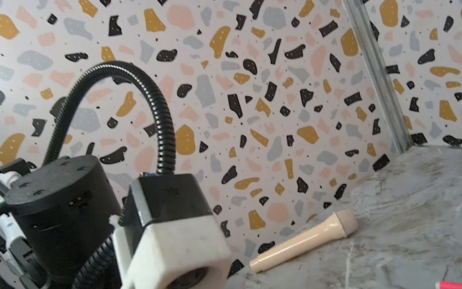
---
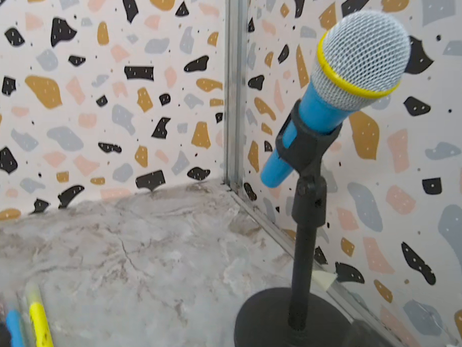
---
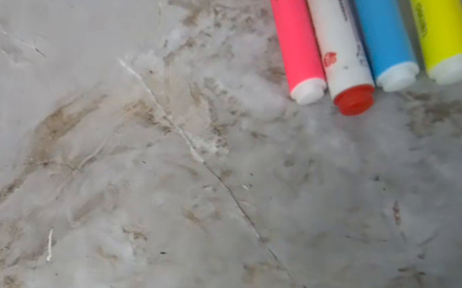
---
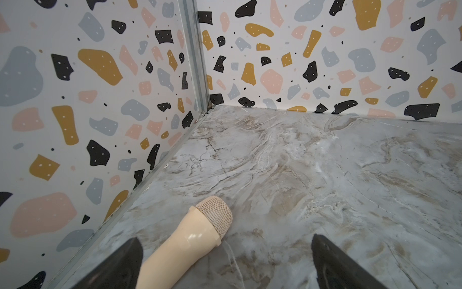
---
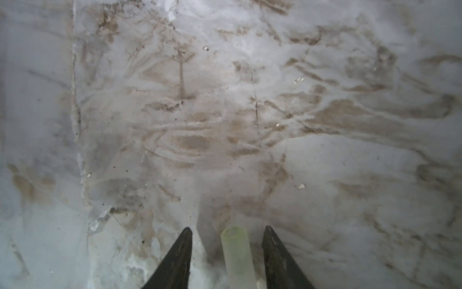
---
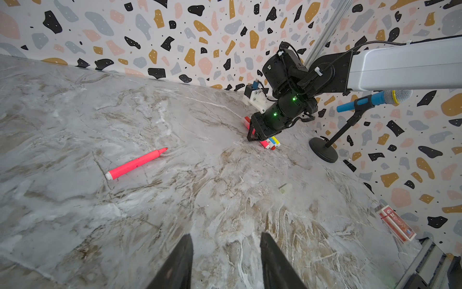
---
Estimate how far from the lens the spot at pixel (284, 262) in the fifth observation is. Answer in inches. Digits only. 2.7
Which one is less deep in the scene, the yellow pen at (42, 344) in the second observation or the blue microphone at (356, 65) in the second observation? blue microphone
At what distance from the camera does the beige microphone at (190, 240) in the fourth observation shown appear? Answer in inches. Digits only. 6.5
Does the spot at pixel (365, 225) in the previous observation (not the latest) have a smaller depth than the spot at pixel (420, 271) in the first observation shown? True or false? true
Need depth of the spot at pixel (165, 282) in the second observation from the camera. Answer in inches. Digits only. 16.1
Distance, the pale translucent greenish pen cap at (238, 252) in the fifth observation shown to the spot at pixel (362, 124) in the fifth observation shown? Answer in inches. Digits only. 3.9
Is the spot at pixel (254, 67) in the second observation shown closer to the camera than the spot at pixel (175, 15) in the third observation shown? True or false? false
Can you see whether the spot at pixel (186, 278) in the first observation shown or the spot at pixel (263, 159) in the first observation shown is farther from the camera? spot at pixel (263, 159) in the first observation shown
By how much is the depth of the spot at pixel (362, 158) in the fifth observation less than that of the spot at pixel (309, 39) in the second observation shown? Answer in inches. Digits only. 15.7
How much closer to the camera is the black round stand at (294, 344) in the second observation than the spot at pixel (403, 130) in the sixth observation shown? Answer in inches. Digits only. 8.5
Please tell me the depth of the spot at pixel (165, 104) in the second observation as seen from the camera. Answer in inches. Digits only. 23.9
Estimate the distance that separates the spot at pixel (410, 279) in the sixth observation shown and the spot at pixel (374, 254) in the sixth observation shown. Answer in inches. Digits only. 3.4
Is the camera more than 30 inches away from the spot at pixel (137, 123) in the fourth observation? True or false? false
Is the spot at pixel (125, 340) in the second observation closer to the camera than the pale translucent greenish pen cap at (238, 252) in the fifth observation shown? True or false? false
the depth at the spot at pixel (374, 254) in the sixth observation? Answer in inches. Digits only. 15.3
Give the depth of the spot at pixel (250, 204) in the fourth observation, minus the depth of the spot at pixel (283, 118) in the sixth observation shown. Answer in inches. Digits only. -5.5
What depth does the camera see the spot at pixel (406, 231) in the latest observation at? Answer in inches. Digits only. 18.1
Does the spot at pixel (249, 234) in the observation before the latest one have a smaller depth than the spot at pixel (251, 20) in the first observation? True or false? true
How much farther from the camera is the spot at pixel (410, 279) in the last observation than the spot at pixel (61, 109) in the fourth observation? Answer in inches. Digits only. 6.2
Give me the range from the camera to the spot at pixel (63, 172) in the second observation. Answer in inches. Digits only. 22.1
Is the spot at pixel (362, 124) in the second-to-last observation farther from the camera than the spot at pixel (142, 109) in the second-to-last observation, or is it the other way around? spot at pixel (142, 109) in the second-to-last observation
